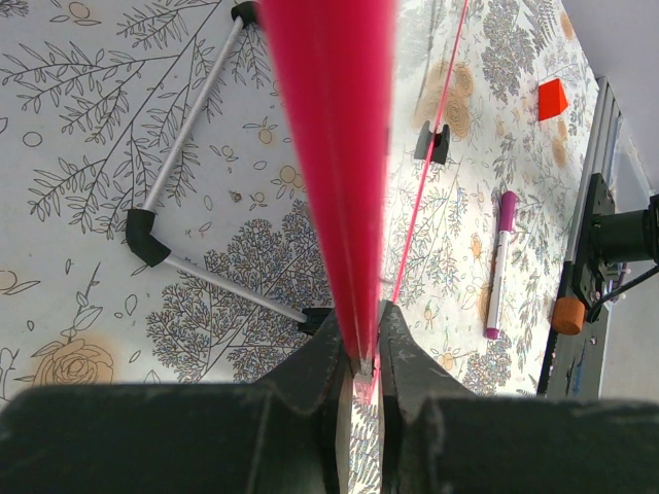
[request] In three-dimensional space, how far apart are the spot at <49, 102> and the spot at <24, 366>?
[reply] Approximately 4.1 in.
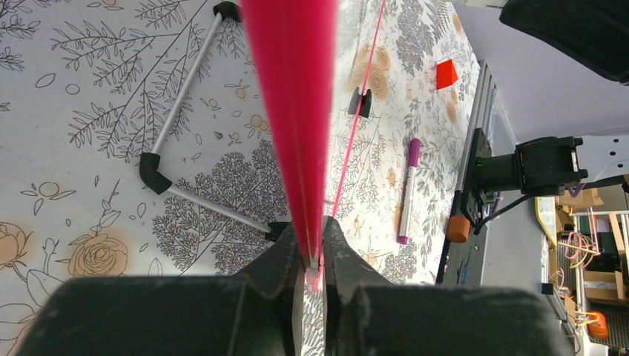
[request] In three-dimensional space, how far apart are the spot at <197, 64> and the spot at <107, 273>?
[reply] Approximately 5.7 in.
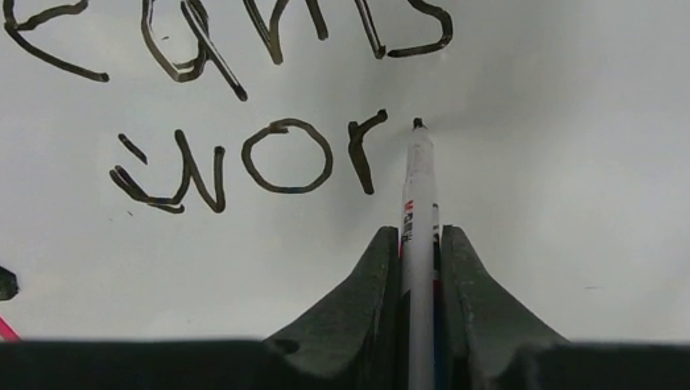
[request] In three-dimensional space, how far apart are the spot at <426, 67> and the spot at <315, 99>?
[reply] Approximately 1.4 in.
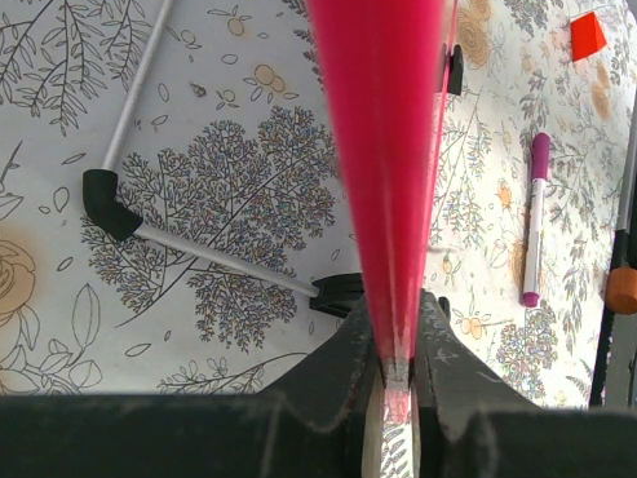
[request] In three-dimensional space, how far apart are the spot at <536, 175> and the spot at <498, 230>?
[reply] Approximately 2.9 in.
